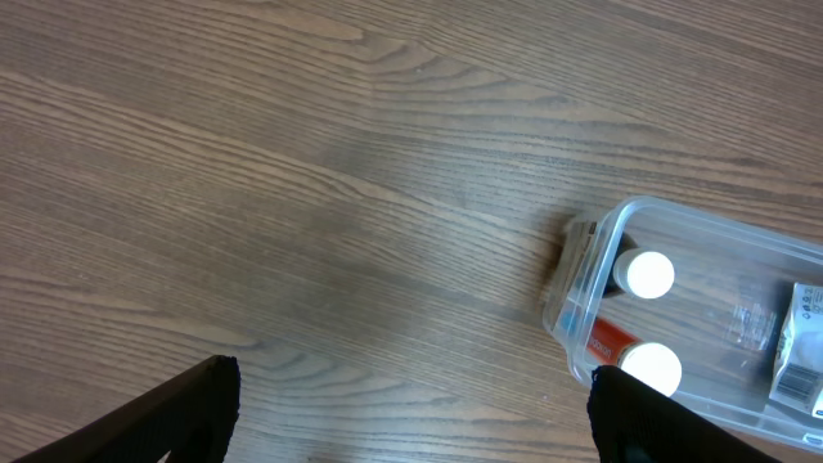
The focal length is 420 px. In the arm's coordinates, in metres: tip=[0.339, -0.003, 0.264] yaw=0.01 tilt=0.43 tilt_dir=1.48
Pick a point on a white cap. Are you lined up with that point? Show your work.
White cap: pixel (650, 362)
Going straight down, the gripper lands at: (397, 261)
Gap right in the image ≈ 0.142 m
Gap up in the image ≈ -0.041 m
Image right, in the arm's axes = (cos(yaw), sin(yaw)) = (cos(0.01), sin(0.01)) = (1.000, 0.010)
Image up, in the arm's axes = (-sin(yaw), cos(yaw)) = (-0.010, 1.000)
Move = gap right · image right + gap up · image up = 0.142 · (1.000, 0.010) + (-0.041) · (-0.010, 1.000) = (0.142, -0.040) m
Goal = tip + move = (0.339, -0.003) + (0.142, -0.040) = (0.481, -0.043) m
Length of the move = √(0.142² + (-0.040)²) = 0.148 m
Lined up (within 0.02 m)? 0.148 ≥ 0.02, so no
